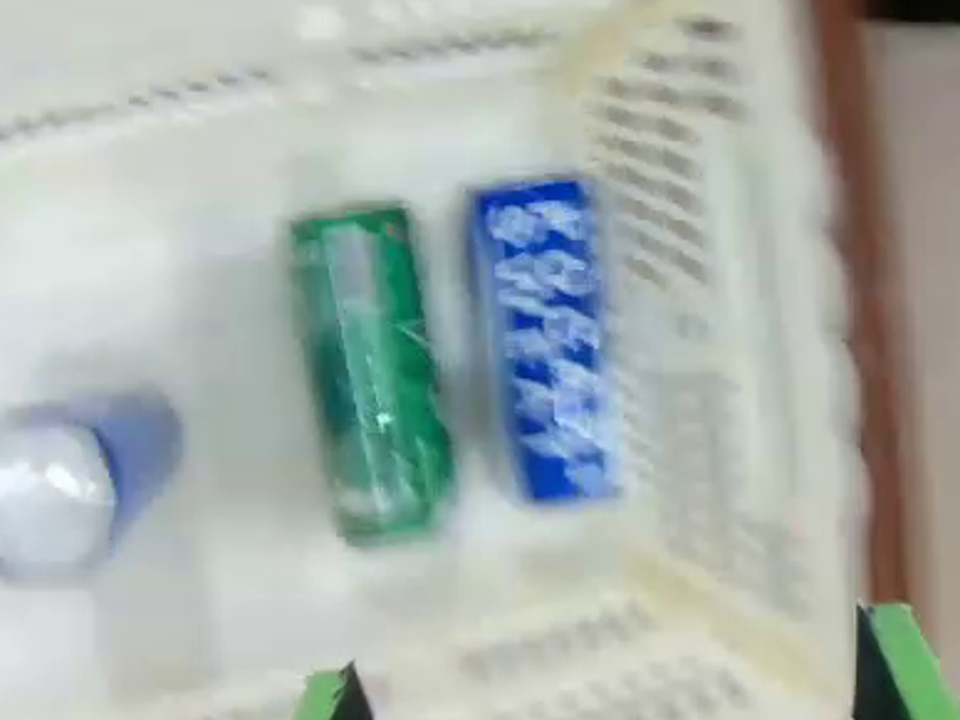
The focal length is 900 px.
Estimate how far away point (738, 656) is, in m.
0.295
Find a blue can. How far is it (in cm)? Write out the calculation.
Position in the image: (540, 340)
Endpoints: (528, 181), (556, 504)
Size in the image = √((556 − 528)² + (504 − 181)²) = 324 px
Actual size ≈ 12.6 cm
Distance from the camera = focal length × actual size ÷ size in the image = 900 × 12.6 ÷ 324 = 35.0 cm
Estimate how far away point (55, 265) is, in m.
0.325
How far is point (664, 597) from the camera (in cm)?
36.4
